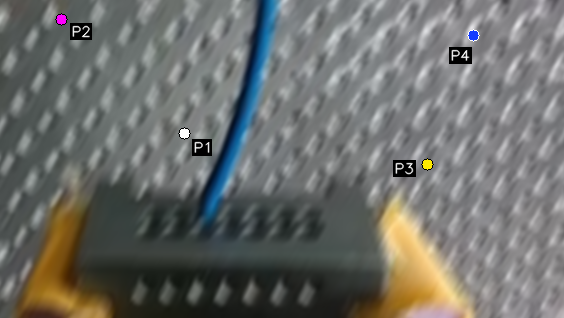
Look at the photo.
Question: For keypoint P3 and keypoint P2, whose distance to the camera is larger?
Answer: keypoint P3

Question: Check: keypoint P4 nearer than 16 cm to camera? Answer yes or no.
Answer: No

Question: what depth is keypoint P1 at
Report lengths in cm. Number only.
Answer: 38.9

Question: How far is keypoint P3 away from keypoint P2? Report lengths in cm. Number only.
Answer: 18.2

